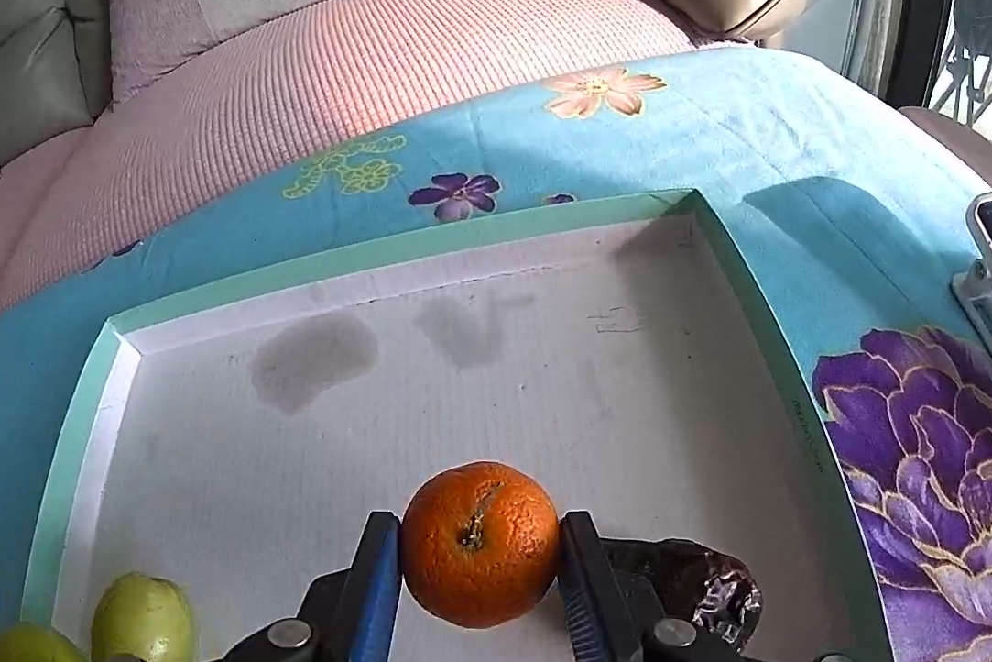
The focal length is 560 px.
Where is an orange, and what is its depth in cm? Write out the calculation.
Position in the image: (478, 533)
Endpoints: (479, 462), (479, 627)
Size in pixels = 627 - 462 = 165 px
True size ~ 3.5 cm
Distance = focal length * true size / size in pixels = 560 * 3.5 / 165 = 11.9 cm
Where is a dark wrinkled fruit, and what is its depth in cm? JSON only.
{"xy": [703, 587], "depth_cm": 12.7}
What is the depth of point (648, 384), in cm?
20.0
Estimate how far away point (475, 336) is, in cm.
22.8
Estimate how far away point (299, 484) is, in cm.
20.4
